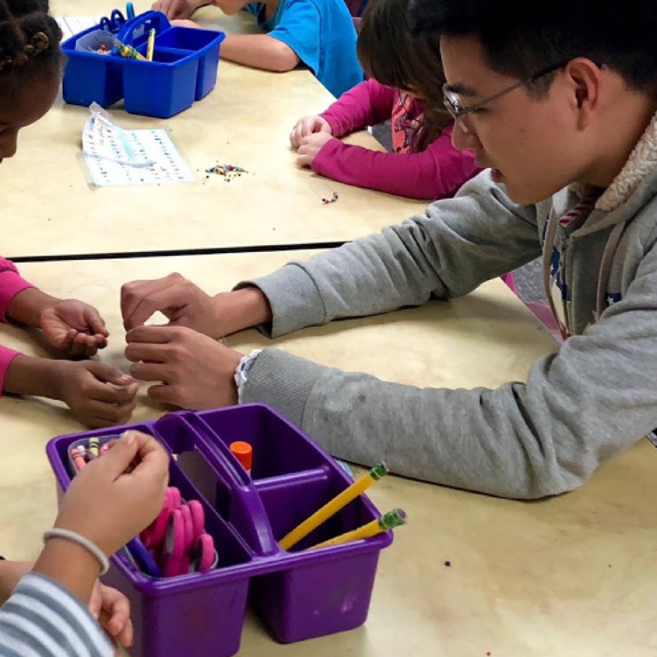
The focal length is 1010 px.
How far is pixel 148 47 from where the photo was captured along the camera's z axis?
189cm

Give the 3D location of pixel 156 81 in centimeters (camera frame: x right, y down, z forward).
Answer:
(-31, -44, 179)

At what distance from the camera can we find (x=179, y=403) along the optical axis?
40.9 inches

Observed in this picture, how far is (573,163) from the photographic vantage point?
1.05 meters

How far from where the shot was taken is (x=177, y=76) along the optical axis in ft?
5.90

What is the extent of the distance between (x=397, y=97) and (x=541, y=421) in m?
1.07

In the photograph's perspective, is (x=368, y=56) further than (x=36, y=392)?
Yes

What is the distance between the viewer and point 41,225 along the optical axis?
1.41m

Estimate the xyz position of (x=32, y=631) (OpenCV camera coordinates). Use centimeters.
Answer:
(-19, 19, 63)

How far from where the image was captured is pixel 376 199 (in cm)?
160

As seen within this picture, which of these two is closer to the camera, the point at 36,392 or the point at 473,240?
the point at 36,392

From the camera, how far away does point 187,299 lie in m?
1.15

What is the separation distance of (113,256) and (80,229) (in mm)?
93

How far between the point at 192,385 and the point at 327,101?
1.09m

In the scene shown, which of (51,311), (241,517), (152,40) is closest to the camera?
(241,517)

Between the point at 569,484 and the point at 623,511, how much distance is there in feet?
0.18

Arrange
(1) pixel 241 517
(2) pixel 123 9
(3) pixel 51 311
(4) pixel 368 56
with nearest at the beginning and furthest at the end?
(1) pixel 241 517, (3) pixel 51 311, (4) pixel 368 56, (2) pixel 123 9

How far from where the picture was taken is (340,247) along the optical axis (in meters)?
1.33

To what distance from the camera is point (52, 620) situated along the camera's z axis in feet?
2.08

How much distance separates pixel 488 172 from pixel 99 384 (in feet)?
1.95

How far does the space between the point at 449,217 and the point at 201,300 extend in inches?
14.4

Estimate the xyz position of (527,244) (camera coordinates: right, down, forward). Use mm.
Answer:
(258, -109, 1313)

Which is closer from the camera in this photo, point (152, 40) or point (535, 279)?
point (152, 40)
